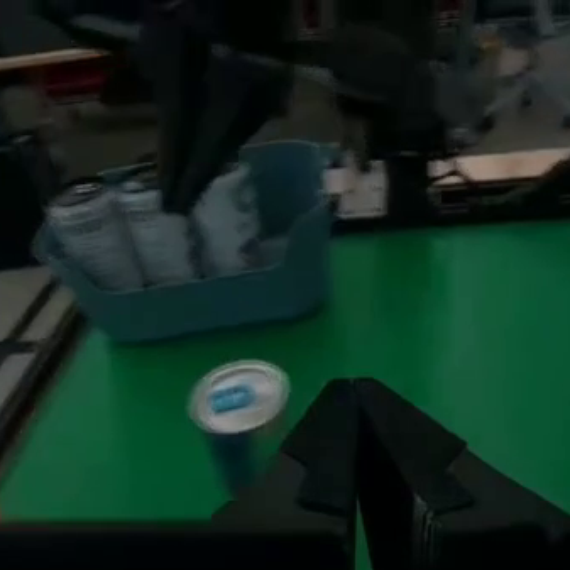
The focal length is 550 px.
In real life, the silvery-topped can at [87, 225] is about 101 mm long.
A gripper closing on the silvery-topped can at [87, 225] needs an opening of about 57 mm.
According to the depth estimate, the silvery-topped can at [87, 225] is 473 mm from the camera.
